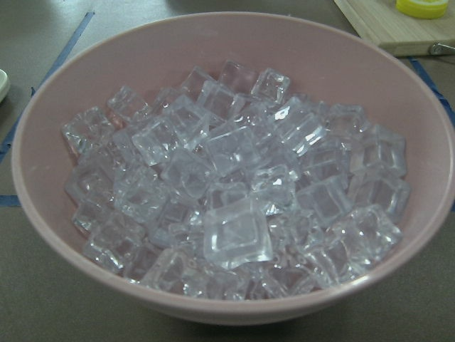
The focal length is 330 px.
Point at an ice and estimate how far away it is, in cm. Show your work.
Position in the image: (236, 235)
Endpoints: (204, 241), (267, 226)
Size in the image = sqrt((267 - 204)**2 + (241 - 226)**2) = 65 px
Physical size ~ 2.9 cm
Depth = focal length * physical size / size in the image = 330 * 2.9 / 65 = 14.7 cm
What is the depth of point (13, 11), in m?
0.462
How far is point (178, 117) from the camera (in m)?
0.203
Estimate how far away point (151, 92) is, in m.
0.229
